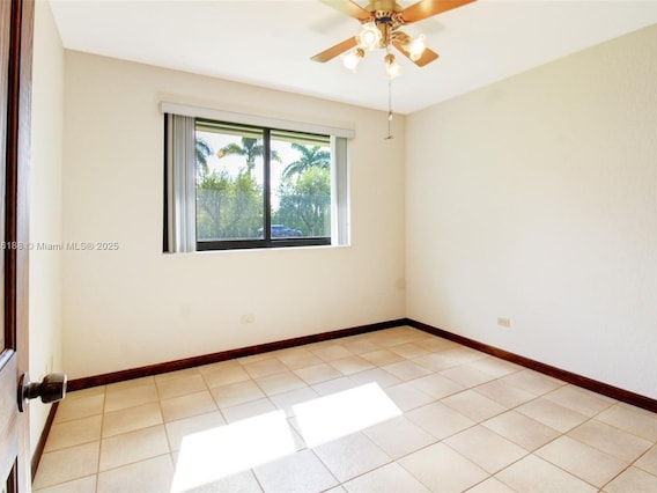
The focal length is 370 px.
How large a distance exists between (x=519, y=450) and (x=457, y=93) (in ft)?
10.2

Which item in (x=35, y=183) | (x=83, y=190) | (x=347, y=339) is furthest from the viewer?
(x=347, y=339)

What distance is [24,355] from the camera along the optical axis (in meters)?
0.80

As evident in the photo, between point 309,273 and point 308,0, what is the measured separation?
239 cm

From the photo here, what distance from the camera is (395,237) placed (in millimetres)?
4379

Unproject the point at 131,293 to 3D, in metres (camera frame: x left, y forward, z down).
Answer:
(1.58, 3.00, 0.38)

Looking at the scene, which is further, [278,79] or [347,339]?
[347,339]

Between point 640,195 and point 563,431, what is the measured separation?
163 cm

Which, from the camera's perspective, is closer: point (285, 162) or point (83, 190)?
point (83, 190)

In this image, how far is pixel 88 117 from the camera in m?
2.80

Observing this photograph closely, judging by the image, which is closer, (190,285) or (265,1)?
(265,1)

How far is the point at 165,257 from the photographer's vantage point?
3.12m

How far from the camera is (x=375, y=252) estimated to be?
13.9ft

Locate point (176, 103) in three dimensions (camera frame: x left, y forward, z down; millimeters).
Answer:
(1259, 3099, -1185)

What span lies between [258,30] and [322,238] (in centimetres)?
211

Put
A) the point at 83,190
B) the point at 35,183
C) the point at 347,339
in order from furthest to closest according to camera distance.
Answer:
the point at 347,339 > the point at 83,190 > the point at 35,183

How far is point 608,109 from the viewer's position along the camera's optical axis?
2.56 metres

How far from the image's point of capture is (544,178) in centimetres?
299

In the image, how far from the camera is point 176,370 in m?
3.15

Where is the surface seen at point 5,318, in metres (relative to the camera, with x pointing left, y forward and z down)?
(0.58, 0.68, 0.13)

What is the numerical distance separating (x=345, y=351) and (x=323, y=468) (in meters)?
1.72

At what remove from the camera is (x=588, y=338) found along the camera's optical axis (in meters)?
2.73

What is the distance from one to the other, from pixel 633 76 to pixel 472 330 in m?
2.41
